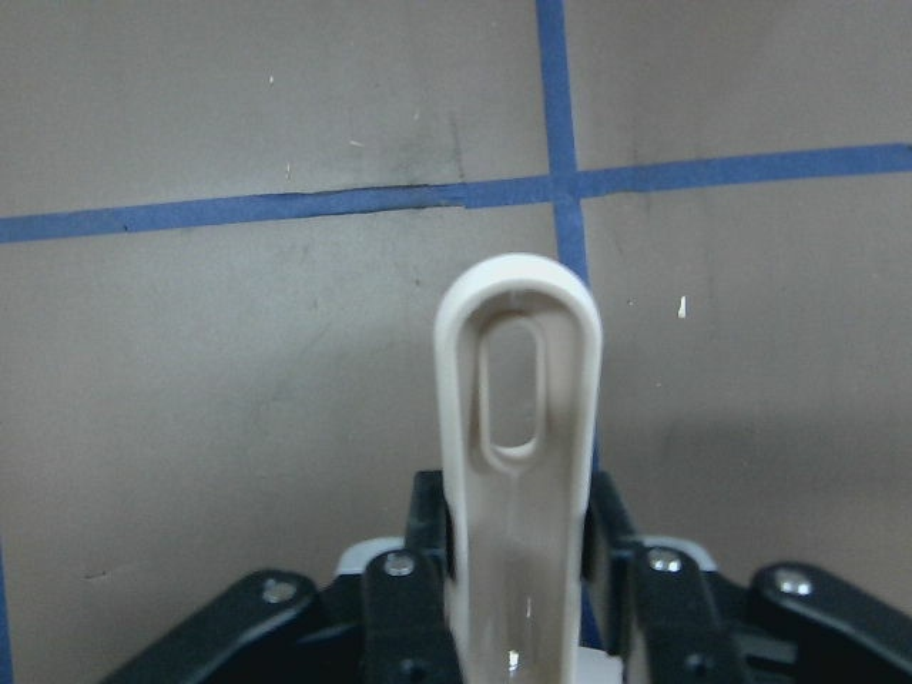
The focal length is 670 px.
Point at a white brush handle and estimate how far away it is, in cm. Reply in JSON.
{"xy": [515, 498], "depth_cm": 15.4}
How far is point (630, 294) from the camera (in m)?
0.245
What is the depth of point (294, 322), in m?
0.254
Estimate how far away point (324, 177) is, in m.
0.252
